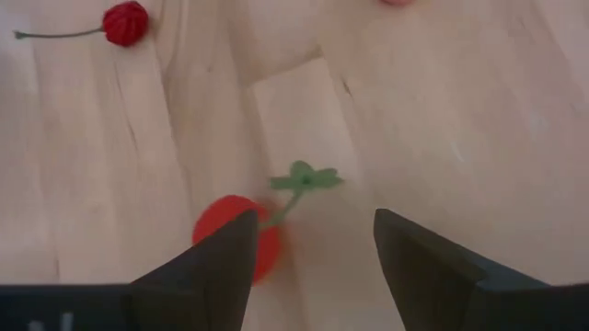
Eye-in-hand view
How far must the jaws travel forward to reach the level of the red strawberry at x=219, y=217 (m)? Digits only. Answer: 0.016
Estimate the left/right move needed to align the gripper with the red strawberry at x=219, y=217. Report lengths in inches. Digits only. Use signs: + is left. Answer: 1.6
